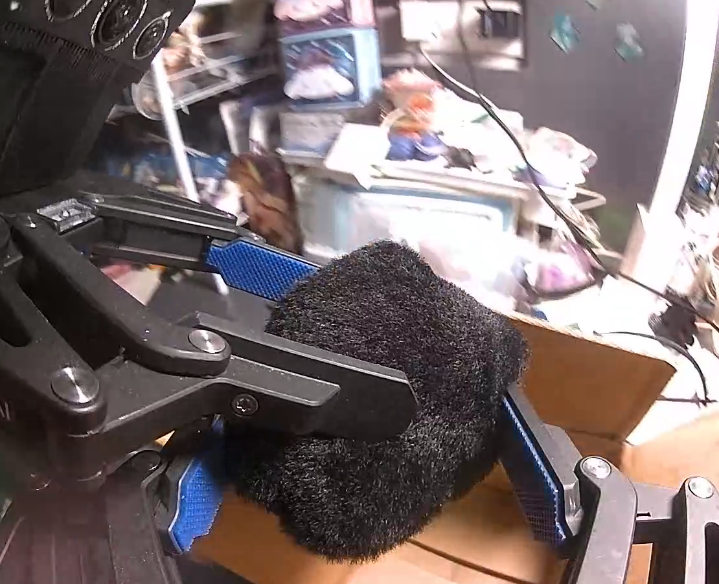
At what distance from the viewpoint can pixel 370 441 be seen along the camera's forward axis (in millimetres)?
88

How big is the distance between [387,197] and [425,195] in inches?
1.52

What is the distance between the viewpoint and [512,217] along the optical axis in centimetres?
36.2

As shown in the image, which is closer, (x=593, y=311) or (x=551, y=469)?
(x=551, y=469)

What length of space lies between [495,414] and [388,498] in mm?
37

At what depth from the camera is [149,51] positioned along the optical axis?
0.112m

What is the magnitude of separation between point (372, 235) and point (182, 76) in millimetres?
285

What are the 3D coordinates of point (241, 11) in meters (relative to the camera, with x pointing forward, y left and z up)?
(0.409, 0.156, 0.362)

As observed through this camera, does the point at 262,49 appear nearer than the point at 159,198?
No

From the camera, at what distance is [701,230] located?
32.5cm

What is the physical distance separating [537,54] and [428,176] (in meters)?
0.232

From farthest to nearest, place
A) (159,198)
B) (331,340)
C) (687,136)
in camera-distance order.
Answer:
1. (687,136)
2. (159,198)
3. (331,340)

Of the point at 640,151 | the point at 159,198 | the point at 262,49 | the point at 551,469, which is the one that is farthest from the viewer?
the point at 262,49

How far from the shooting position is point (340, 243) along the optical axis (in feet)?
1.354

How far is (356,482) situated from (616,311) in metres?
0.301

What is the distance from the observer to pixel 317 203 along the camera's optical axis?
41.6cm

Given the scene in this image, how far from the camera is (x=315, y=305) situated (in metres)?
0.101

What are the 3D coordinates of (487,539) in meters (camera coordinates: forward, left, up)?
(0.216, -0.083, -0.164)

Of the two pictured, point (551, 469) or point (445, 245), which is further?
point (445, 245)

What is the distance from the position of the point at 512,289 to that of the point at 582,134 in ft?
0.825

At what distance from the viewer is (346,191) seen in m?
0.407

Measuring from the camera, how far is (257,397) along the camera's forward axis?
0.240ft

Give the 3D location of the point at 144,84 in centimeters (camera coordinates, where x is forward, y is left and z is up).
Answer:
(33.1, 22.5, 21.4)
